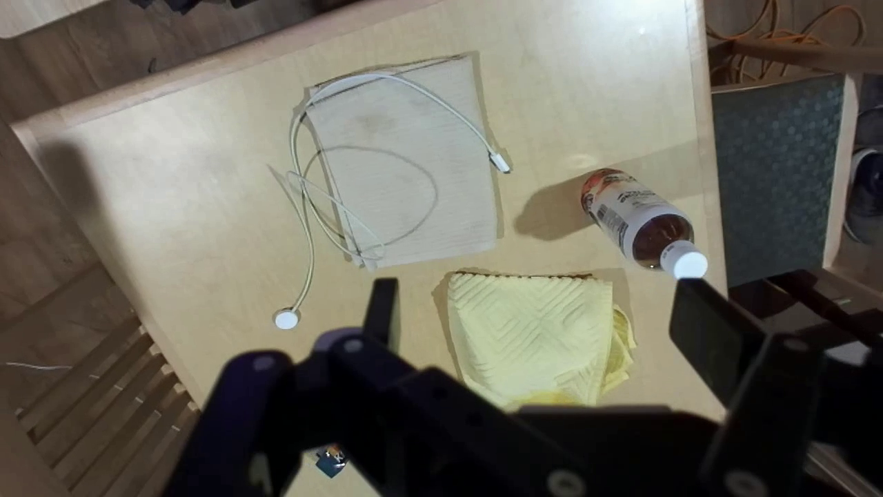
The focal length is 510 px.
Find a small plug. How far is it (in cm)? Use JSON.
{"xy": [500, 162], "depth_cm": 58.1}
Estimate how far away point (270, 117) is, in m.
0.562
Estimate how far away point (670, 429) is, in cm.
9.3
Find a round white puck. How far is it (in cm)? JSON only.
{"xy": [286, 318], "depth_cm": 65.7}
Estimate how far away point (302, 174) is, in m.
0.589
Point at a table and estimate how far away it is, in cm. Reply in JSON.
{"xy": [207, 208], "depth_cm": 60.1}
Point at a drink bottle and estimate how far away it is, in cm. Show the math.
Position in the image: (631, 214)
Edge pixels: (624, 256), (664, 199)
Apparent size = sqrt((664 - 624)**2 + (256 - 199)**2) = 70 px
Actual size ~ 6.6 cm
Distance from the camera = focal length * actual size / apparent size = 510 * 6.6 / 70 = 48.1 cm
